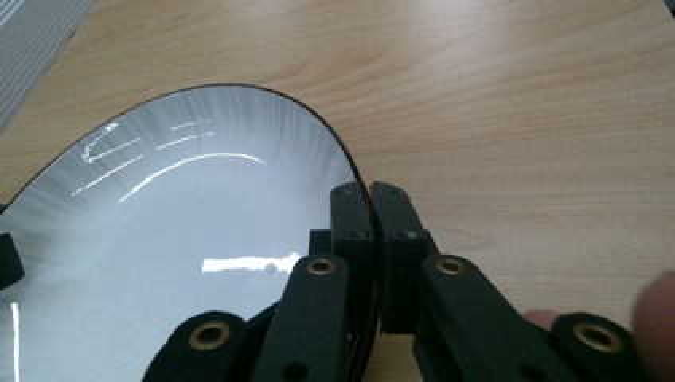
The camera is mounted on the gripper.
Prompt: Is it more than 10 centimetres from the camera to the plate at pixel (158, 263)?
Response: Yes

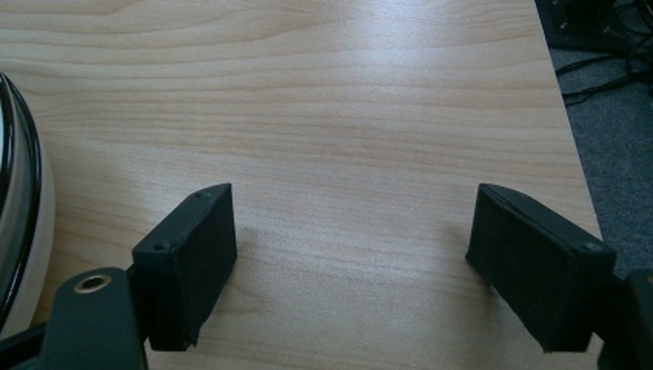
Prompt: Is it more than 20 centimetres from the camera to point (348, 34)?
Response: No

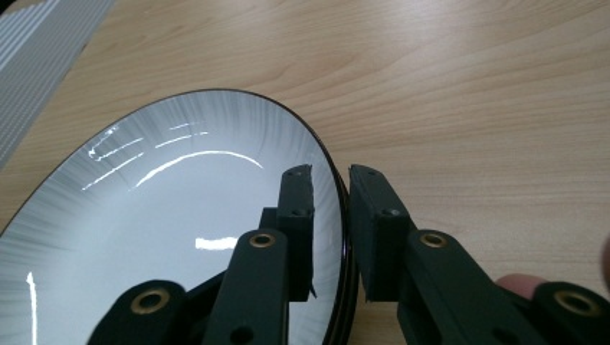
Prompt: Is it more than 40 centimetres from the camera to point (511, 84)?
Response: No

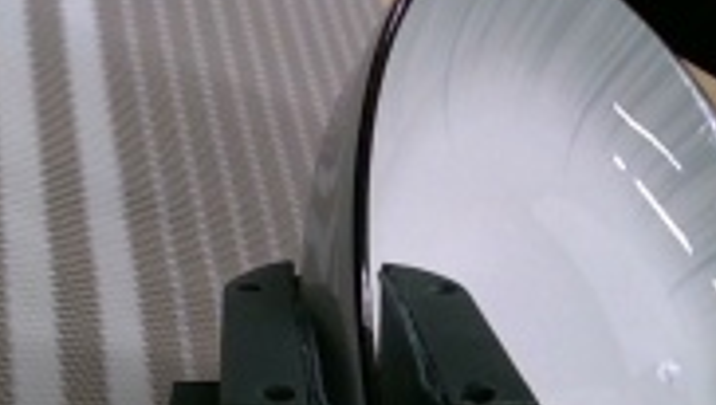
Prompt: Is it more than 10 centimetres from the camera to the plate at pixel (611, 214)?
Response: Yes

